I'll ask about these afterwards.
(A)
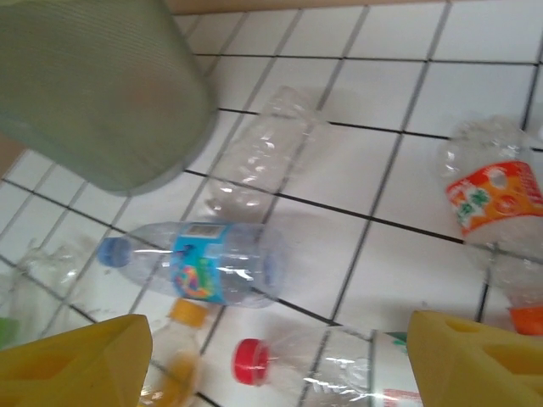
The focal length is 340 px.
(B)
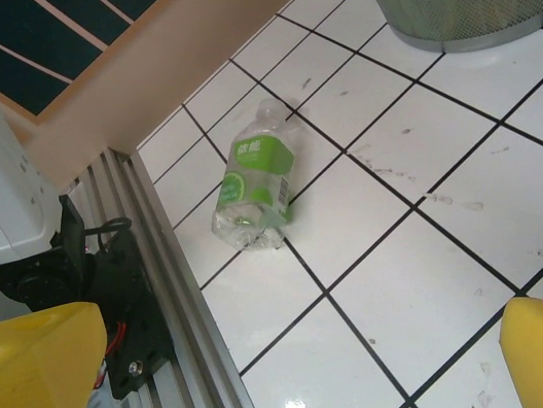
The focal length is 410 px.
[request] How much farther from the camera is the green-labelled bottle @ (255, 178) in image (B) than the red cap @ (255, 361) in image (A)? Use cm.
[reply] 12.7 cm
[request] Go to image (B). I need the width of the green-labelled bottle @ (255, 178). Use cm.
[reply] about 6.2 cm
